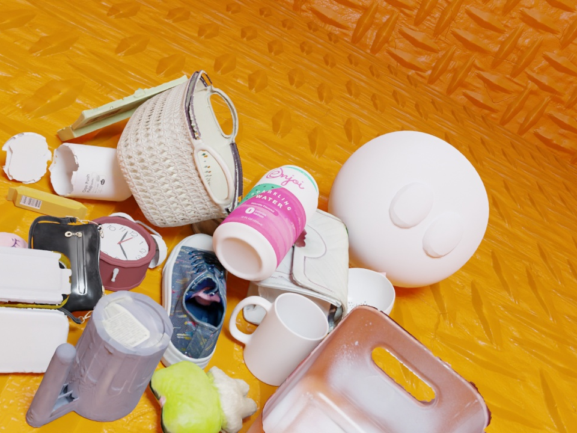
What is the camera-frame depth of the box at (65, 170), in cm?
75.9
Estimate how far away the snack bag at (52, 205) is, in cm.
72.8
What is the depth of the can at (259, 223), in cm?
72.3
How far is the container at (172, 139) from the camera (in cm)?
80.2
